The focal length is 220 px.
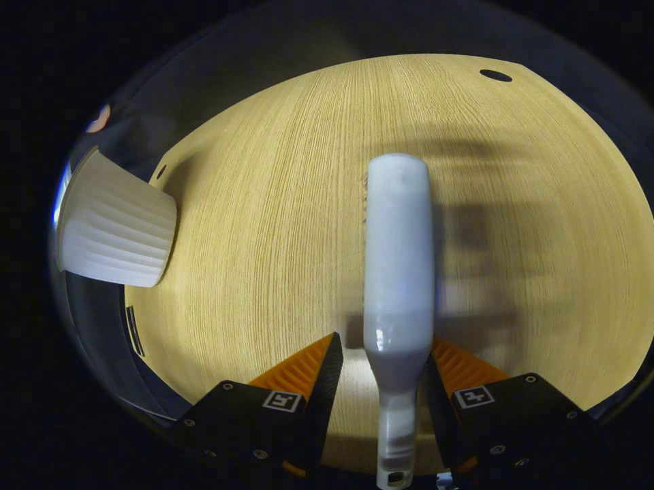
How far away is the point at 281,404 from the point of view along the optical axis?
0.063 metres

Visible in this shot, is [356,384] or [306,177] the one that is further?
[306,177]

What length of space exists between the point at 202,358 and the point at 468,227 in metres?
0.332

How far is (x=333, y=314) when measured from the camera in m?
0.156

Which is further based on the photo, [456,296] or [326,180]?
[326,180]

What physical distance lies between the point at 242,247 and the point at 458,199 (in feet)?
0.663

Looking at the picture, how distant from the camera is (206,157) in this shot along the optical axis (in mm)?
327

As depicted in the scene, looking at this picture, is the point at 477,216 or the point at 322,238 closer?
the point at 477,216

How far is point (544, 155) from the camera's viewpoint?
10.6 cm

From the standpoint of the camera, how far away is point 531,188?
11.1 centimetres

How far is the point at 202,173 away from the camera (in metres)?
0.310

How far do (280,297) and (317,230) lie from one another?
0.236ft

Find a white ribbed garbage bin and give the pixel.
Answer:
(114, 231)

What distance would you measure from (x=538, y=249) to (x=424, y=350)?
0.117 m

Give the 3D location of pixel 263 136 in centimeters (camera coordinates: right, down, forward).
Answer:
(-9.6, -16.8, 26.1)

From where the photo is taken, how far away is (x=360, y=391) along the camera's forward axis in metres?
0.132

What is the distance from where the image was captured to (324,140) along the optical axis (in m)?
0.208

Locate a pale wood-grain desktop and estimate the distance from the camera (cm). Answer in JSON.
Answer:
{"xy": [274, 224], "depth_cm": 20.1}

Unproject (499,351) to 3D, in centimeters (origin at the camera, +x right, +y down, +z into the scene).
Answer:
(11.3, 8.5, 9.7)
